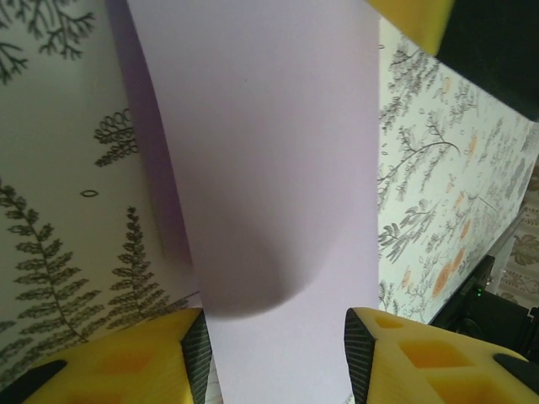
Using the gripper's own axes, the move from the fingertips to the paper at 269,151 is 0.3 centimetres left, 4.1 centimetres up and 2.9 centimetres forward.
